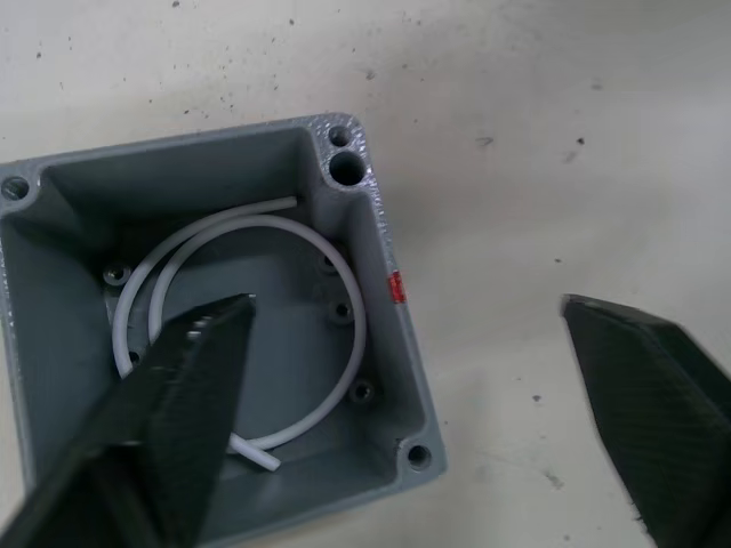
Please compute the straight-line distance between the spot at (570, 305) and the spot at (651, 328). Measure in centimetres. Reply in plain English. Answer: The Euclidean distance from the spot at (570, 305) to the spot at (651, 328) measures 2.4 cm.
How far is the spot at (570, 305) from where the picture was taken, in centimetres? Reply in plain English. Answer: Relative to the camera, the spot at (570, 305) sits at a depth of 9.7 cm.
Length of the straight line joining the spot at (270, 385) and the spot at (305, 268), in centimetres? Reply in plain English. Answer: A straight line from the spot at (270, 385) to the spot at (305, 268) would be 3.2 cm long.
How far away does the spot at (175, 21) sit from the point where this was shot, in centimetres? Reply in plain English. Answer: The spot at (175, 21) is at a depth of 12.9 cm.
